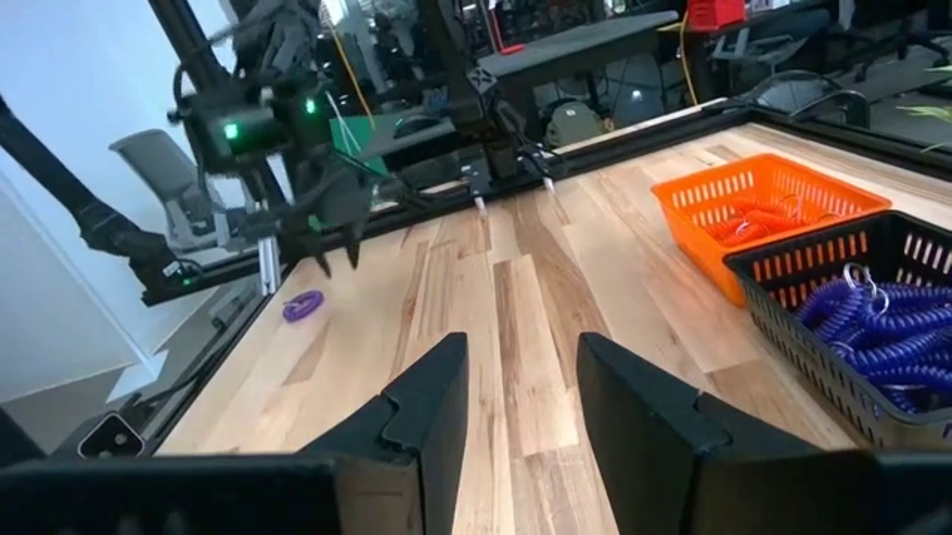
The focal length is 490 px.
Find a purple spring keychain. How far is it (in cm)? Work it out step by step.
Pixel: (302, 305)
Edge pixels: (284, 317), (321, 293)
Apparent size = √((321 - 284)² + (317 - 293)²) = 44 px
True size ≈ 5.3 cm
Distance = focal length × true size / apparent size = 490 × 5.3 / 44 = 59.0 cm
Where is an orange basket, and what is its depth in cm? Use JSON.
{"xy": [768, 179], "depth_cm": 43.4}
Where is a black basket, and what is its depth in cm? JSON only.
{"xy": [890, 242], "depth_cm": 30.3}
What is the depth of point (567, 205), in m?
0.623
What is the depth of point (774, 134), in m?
0.629
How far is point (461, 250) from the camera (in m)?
0.605
